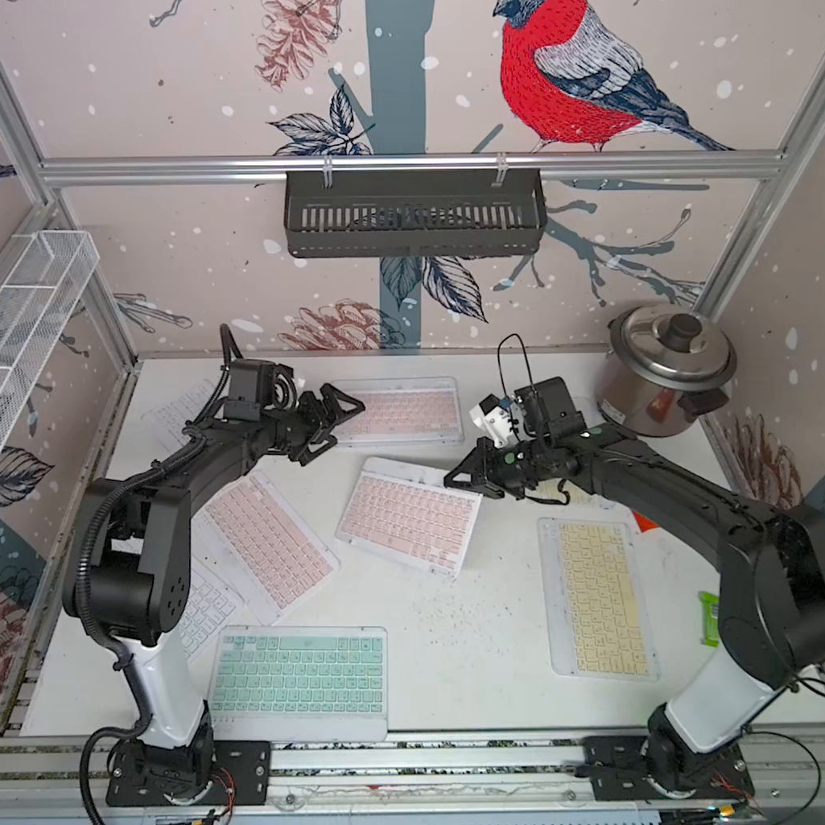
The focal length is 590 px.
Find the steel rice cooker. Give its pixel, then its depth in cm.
(663, 368), 95.4 cm
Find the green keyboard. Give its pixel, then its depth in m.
(272, 683), 0.821 m
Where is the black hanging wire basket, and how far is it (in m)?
(497, 217), 0.952 m
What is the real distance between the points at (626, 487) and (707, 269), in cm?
72.2
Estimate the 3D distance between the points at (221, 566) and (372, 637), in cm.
26.9
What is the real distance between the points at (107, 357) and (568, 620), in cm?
102.2
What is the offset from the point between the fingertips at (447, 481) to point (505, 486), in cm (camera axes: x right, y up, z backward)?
7.0, 0.4, 7.5
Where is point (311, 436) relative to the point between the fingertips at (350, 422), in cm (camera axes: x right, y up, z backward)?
-5.2, -1.7, 9.1
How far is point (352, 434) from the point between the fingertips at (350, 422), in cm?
14.4
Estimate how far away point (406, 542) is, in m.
0.878
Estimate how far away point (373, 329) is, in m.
1.249
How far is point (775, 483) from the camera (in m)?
0.991
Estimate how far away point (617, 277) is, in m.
1.138
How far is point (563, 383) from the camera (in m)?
0.734
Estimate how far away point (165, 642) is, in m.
0.541
